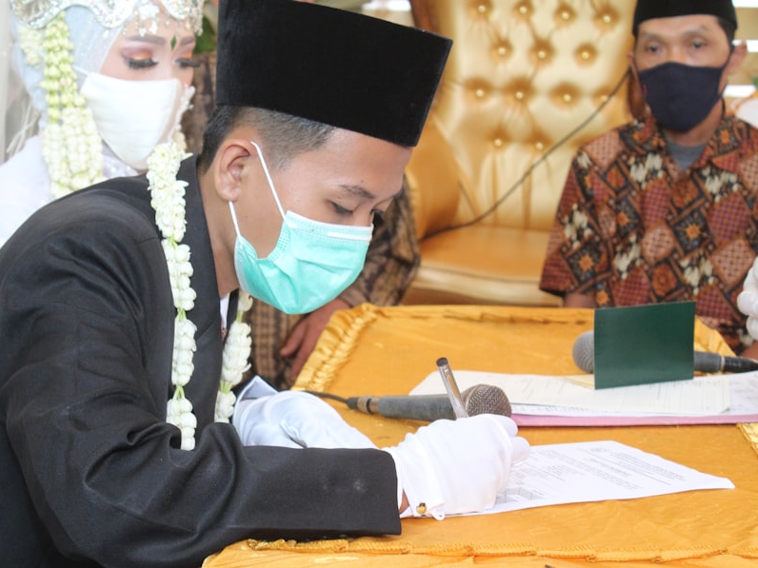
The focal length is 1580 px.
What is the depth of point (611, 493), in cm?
150.3
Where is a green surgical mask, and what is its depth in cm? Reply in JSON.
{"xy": [301, 259], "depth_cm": 159.0}
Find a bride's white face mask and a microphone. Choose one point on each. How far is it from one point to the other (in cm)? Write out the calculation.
Bride's white face mask: pixel (135, 113), depth ≈ 231.7 cm
Microphone: pixel (429, 404), depth ≈ 171.0 cm
Offset in the image plane ≈ 54.5 cm
Depth offset = 231.7 - 171.0 = 60.7 cm
Total distance = √(offset in the image plane² + depth offset²) = √(54.5² + 60.7²) = 81.6 cm
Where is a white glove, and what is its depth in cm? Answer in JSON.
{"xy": [457, 465], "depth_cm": 144.6}
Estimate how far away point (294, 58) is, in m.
1.546
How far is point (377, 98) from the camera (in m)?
1.542
